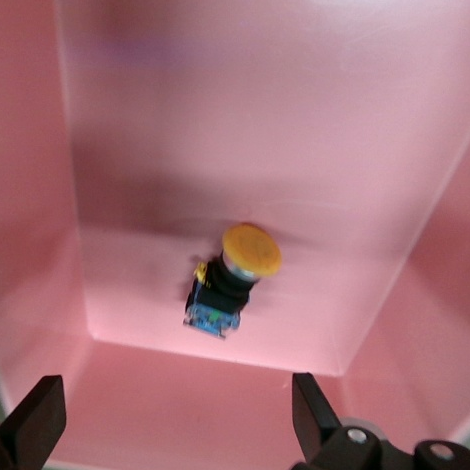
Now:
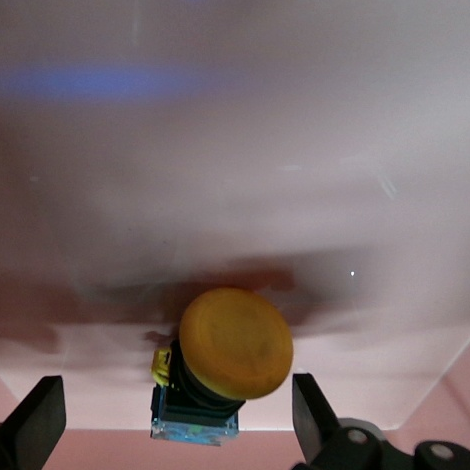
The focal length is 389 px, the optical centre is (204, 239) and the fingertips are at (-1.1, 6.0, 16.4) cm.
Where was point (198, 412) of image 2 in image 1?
[220, 298]
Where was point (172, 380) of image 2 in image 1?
[207, 279]
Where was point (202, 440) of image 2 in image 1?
[214, 330]
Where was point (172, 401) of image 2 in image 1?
[205, 290]
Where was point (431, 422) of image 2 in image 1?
[369, 367]
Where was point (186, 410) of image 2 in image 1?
[213, 295]
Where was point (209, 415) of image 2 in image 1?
[226, 301]
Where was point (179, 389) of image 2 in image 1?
[210, 284]
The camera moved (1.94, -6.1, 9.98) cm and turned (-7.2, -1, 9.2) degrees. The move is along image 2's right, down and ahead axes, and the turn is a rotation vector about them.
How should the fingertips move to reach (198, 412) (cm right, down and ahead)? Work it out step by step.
Match in image 1: (220, 298)
Lens distortion: small
With the camera's turn undone = (220, 298) rotated by (7.2, 1, -9.2) degrees = (232, 245)
Disparity in y = 245 - 412 = -167 px
Pixels from centre = 245 - 239 = 6 px
Depth = (focal length * move down - pixels from centre * move ahead) / disparity = (389 * (-6.1) - 6 * 9.98) / (-167) = (-2372.9 - 59.88) / (-167) = -2432.78 / (-167) = 14.6 cm
Right of the camera = (x - centre x) * depth / focal length = (198 - 204) * 14.6 / 389 = -0.2 cm
Down from the camera = (y - centre y) * depth / focal length = (412 - 239) * 14.6 / 389 = 6.5 cm
From the fingertips = (right, down, depth) - fingertips = (-0.2, 6.5, 14.6) - (-1.1, 6.0, 16.4) = (0.9, 0.5, -1.8) cm
Would the fingertips close on that exact spot? yes
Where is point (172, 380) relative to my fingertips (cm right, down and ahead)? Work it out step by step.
Match in image 1: (207, 279)
Lens distortion: small
With the camera's turn undone = (207, 279) rotated by (7.2, 1, -9.2) degrees = (216, 229)
Disparity in y = 229 - 380 = -151 px
Pixels from centre = 229 - 239 = -10 px
Depth = (focal length * move down - pixels from centre * move ahead) / disparity = (389 * (-6.1) - (-10) * 9.98) / (-151) = (-2372.9 - (-99.8)) / (-151) = -2273.1 / (-151) = 15.1 cm
Right of the camera = (x - centre x) * depth / focal length = (172 - 204) * 15.1 / 389 = -1.2 cm
Down from the camera = (y - centre y) * depth / focal length = (380 - 239) * 15.1 / 389 = 5.5 cm
From the fingertips = (right, down, depth) - fingertips = (-1.2, 5.5, 15.1) - (-1.1, 6.0, 16.4) = (-0.1, -0.5, -1.3) cm
Would the fingertips close on that exact spot? yes
